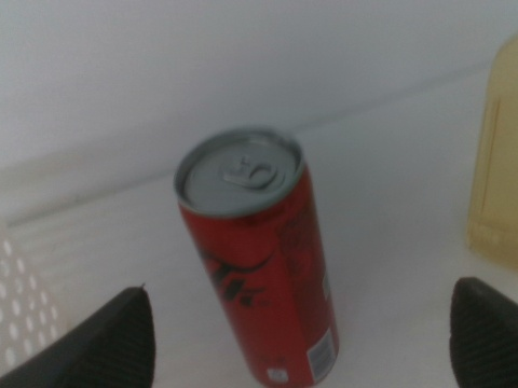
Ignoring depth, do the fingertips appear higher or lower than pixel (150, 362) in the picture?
higher
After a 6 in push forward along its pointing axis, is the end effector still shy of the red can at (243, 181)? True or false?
false
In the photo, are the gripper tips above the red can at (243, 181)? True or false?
false
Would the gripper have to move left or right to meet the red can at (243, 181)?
left
